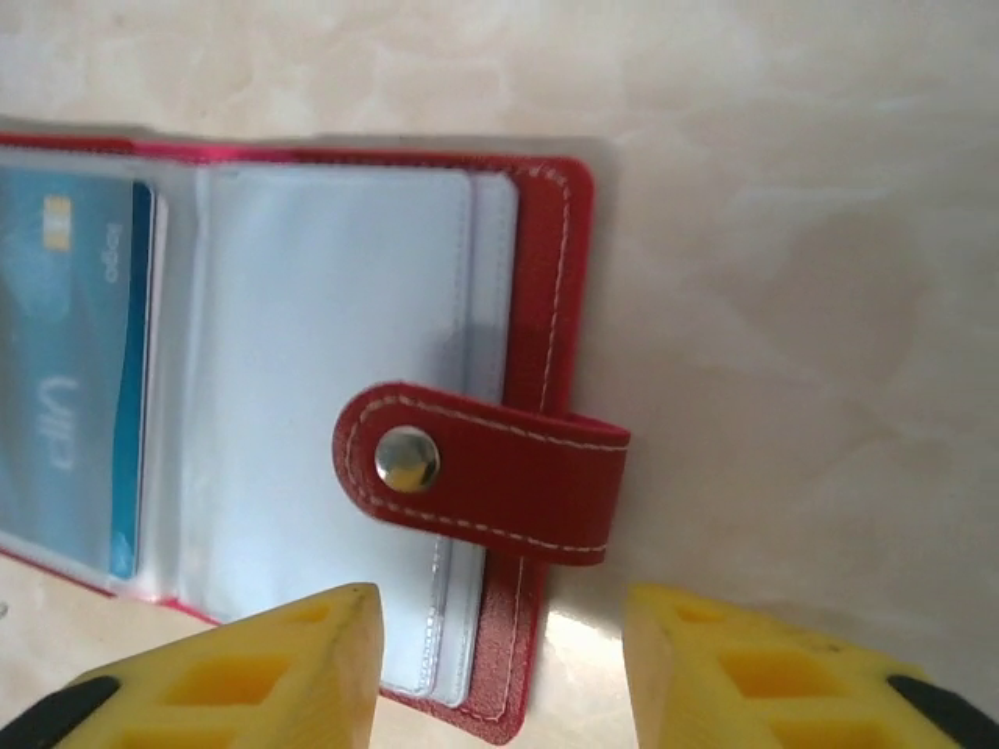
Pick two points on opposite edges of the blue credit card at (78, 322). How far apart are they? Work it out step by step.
Real span ≈ 8.5 cm
Edge pixels: (78, 173), (78, 560)
Span in the image = 560 − 173 = 387 px
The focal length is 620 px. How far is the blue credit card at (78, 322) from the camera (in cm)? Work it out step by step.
Distance = focal length × real span / span in the image = 620 × 8.5 / 387 = 13.6 cm
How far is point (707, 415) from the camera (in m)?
0.098
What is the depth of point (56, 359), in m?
0.135
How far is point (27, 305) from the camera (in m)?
0.138
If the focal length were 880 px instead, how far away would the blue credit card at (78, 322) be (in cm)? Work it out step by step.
Distance = focal length × real span / span in the image = 880 × 8.5 / 387 = 19.3 cm
